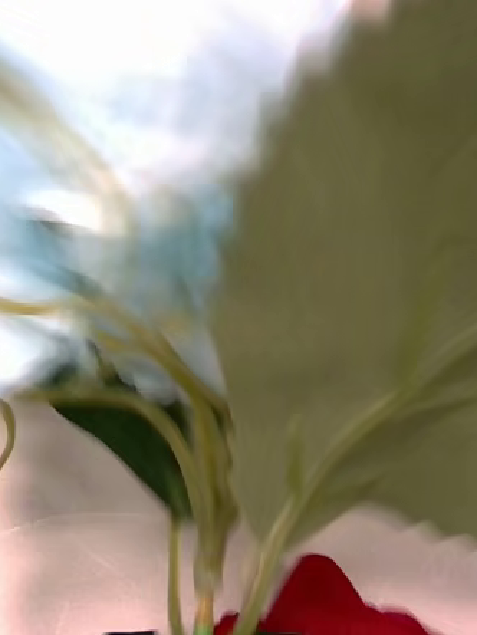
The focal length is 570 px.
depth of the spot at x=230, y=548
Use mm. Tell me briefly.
About 146 mm.
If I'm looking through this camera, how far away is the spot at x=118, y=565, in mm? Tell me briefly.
145 mm from the camera.
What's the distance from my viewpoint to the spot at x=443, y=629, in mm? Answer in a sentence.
I'd estimate 143 mm.
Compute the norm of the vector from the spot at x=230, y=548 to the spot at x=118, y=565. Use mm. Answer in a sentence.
It's about 31 mm.
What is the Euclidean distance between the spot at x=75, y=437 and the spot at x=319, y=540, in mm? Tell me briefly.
Best guess: 73 mm.
